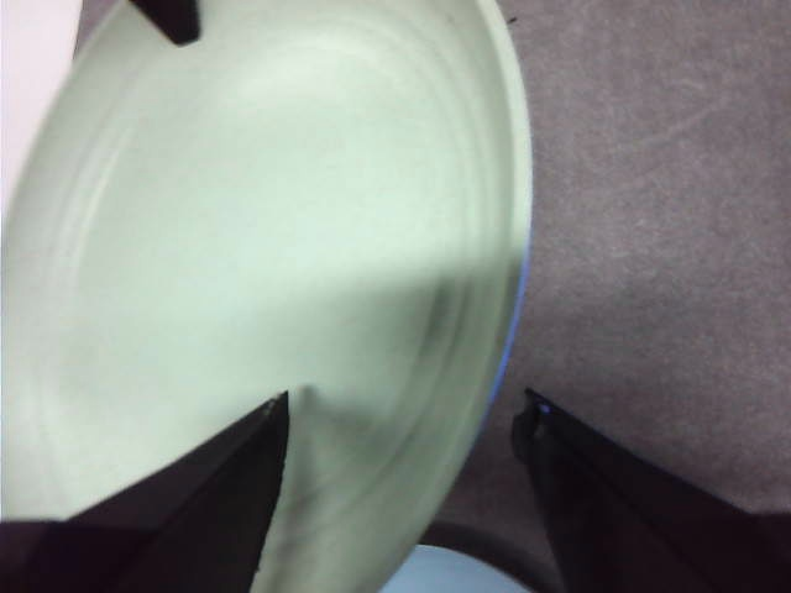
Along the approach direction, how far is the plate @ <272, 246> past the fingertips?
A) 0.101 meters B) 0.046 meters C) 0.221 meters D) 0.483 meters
B)
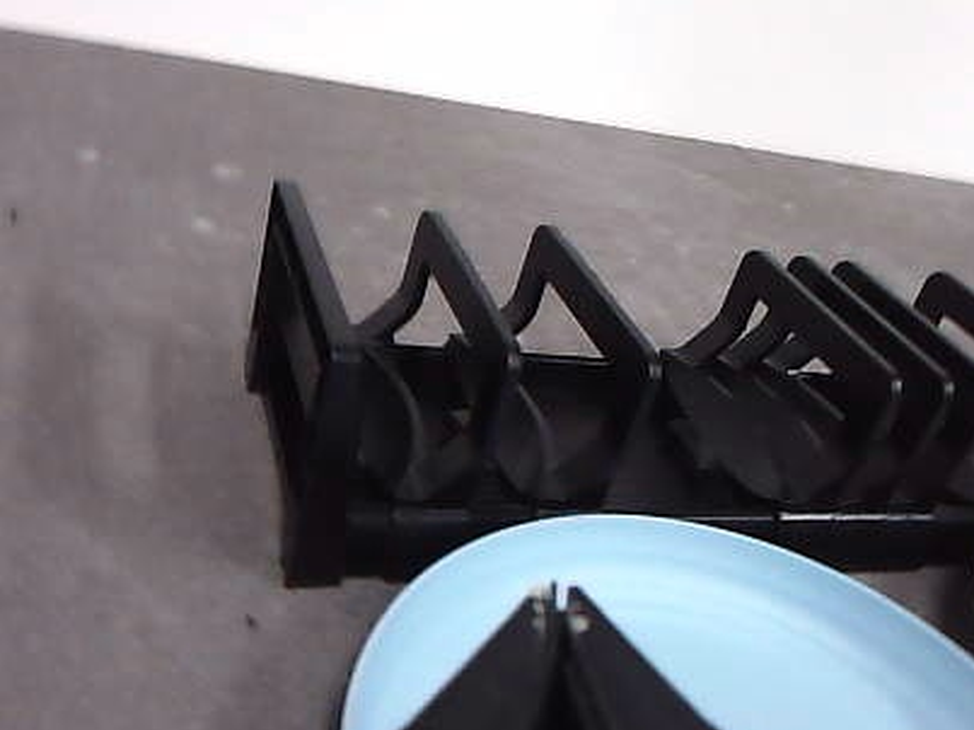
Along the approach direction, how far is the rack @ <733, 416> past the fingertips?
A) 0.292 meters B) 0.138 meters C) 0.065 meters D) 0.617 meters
A)
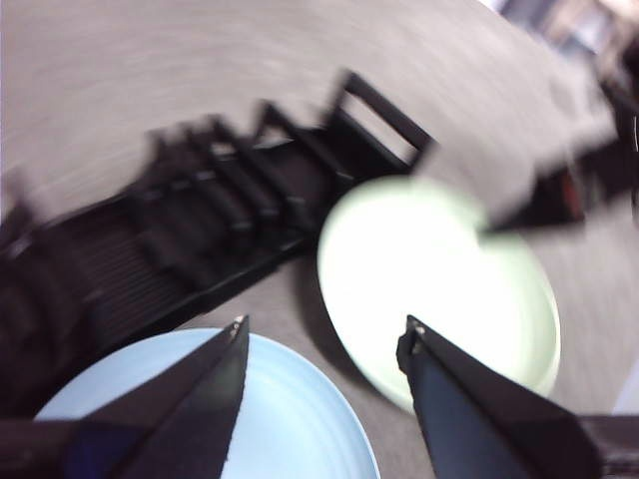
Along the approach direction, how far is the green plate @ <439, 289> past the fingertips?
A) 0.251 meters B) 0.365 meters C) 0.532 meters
A)
